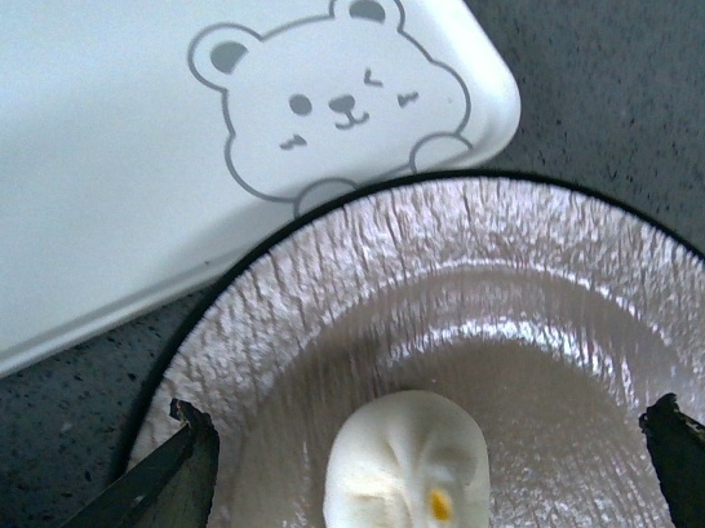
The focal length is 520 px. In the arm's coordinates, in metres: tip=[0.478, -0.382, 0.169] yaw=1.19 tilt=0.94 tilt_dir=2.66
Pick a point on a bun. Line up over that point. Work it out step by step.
Bun: at (407, 500)
Spot straight below the gripper: (389, 455)
Gap right in the image ≈ 0.004 m
Gap up in the image ≈ -0.011 m
Image right, in the arm's axes = (cos(yaw), sin(yaw)) = (cos(1.19), sin(1.19)) = (0.372, 0.928)
Image up, in the arm's axes = (-sin(yaw), cos(yaw)) = (-0.928, 0.372)
Move = gap right × image right + gap up × image up = 0.004 × (0.372, 0.928) + (-0.011) × (-0.928, 0.372) = (0.012, 0.000) m
New position = tip + move = (0.478, -0.382) + (0.012, 0.000) = (0.490, -0.382) m
Length of the move = √(0.012² + 0.000²) = 0.012 m
Already lined up (within 0.02 m)? 0.012 < 0.02, so yes
